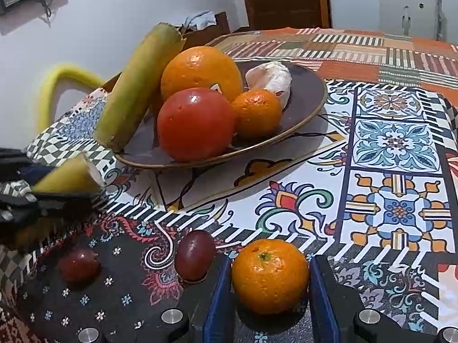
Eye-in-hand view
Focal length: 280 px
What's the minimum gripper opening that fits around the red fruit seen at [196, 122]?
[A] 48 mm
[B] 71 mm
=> A
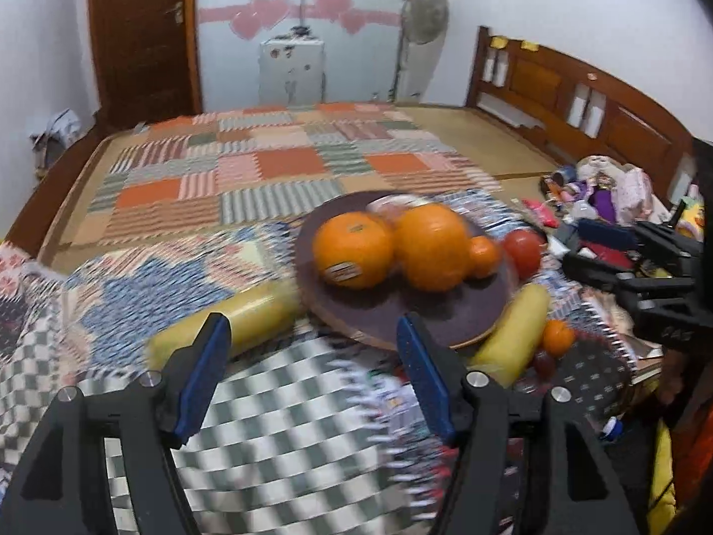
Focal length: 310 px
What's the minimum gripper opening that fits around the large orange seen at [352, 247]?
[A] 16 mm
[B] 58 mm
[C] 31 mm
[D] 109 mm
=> B
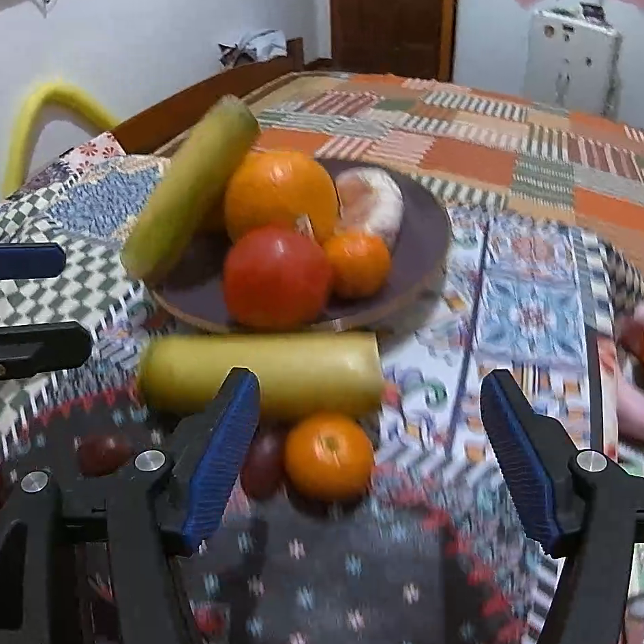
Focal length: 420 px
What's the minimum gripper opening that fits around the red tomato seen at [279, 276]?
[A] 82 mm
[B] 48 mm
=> B
